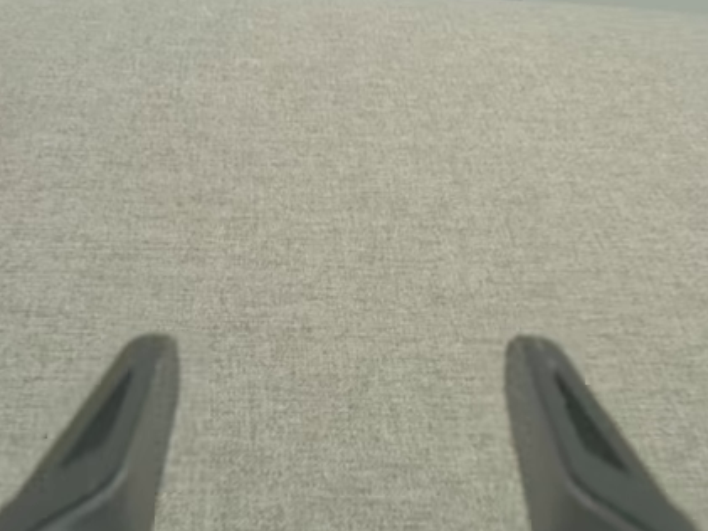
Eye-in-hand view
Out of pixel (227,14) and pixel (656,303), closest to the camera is pixel (656,303).
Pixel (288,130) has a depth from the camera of 275 mm.
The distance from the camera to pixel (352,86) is 304 mm.
